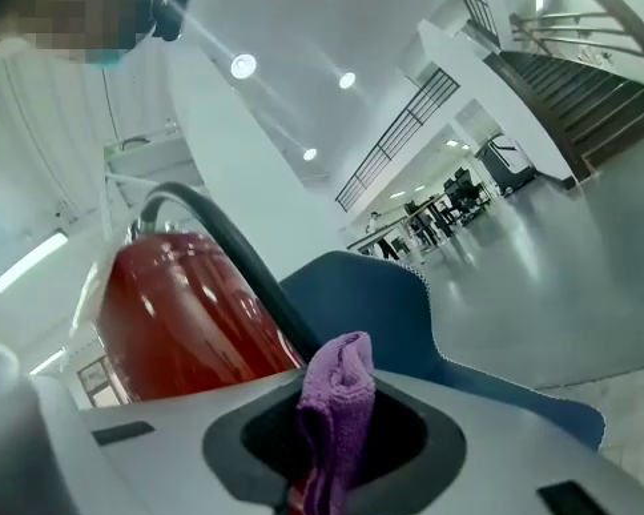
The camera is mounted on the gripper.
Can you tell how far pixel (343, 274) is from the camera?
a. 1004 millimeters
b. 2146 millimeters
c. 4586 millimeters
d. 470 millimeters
d.
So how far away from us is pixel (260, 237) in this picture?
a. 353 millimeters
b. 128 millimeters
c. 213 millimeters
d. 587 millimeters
d.
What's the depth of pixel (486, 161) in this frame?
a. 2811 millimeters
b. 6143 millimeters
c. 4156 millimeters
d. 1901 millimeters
a.
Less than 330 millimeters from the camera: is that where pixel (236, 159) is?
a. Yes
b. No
b.
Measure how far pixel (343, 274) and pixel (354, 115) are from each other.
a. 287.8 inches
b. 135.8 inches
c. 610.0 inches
a.
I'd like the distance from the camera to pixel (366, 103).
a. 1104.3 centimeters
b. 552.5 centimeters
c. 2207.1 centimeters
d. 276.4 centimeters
b.
